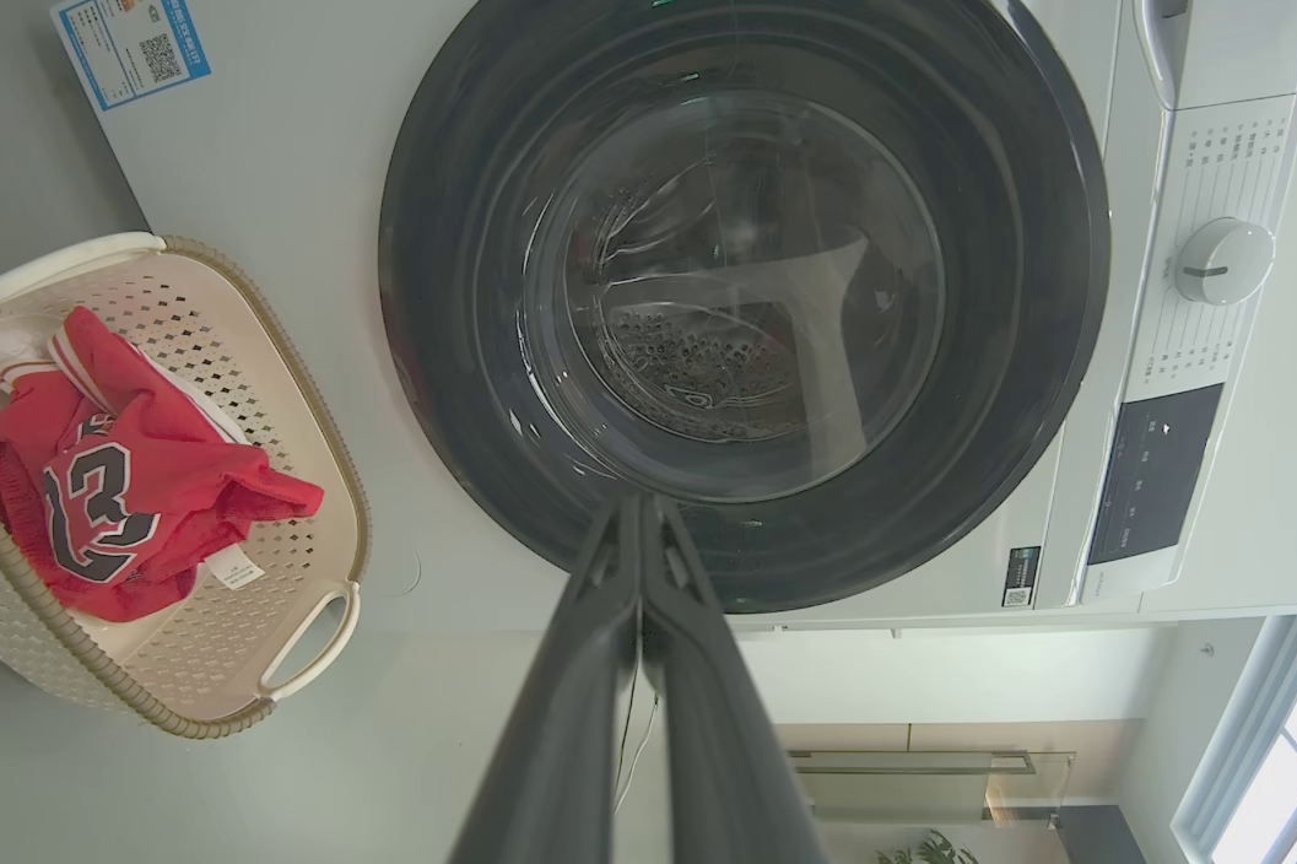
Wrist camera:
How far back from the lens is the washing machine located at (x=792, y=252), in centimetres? I'd say 42.6 cm.
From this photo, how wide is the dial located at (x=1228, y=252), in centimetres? That'd be about 5.2 cm.
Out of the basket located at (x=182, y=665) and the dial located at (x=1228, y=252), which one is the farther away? the basket
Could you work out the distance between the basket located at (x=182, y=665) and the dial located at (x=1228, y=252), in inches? They're about 28.0 in apart.
